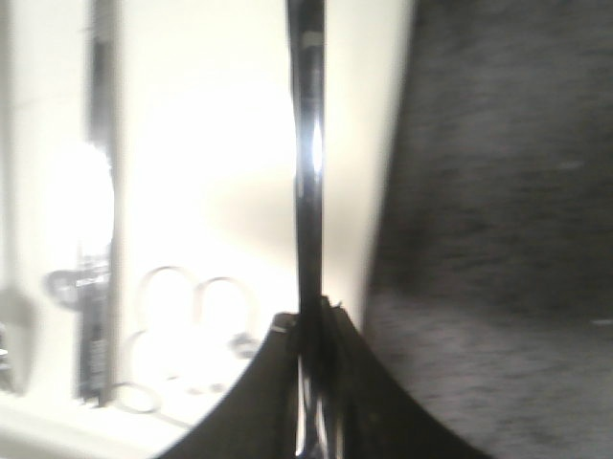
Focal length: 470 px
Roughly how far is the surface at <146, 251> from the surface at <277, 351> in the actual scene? 4.5 in
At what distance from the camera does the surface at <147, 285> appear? 7.6 in
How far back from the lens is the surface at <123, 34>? 6.8 in
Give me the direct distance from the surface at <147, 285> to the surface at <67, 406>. 2.9 in
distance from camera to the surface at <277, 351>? 3.6 in
